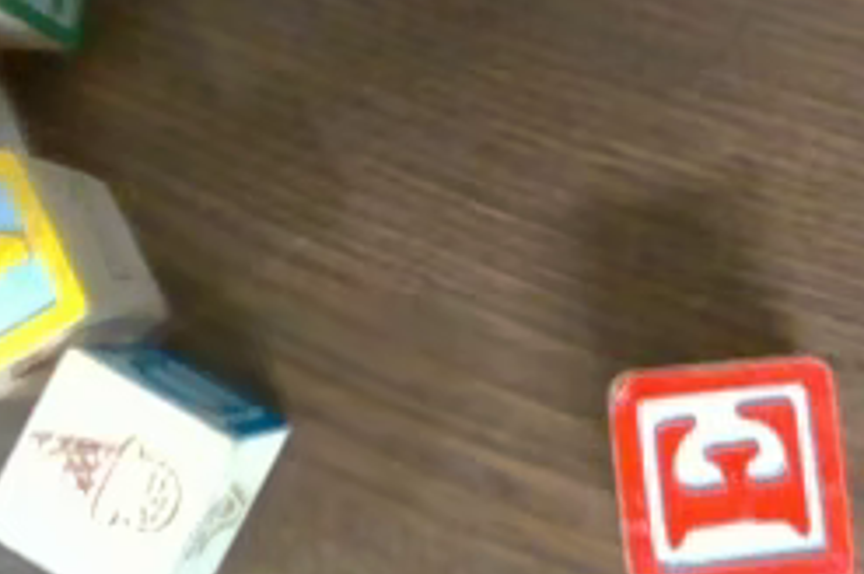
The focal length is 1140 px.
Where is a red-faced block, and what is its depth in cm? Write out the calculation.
Location: (722, 428)
Edges: (620, 490), (843, 469)
Apparent size = sqrt((843 - 620)^2 + (490 - 469)^2) = 224 px
Real size: about 2.9 cm
Distance = focal length * real size / apparent size = 1140 * 2.9 / 224 = 14.8 cm
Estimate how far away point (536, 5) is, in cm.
19.4
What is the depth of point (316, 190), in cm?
19.6
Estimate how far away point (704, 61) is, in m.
0.19
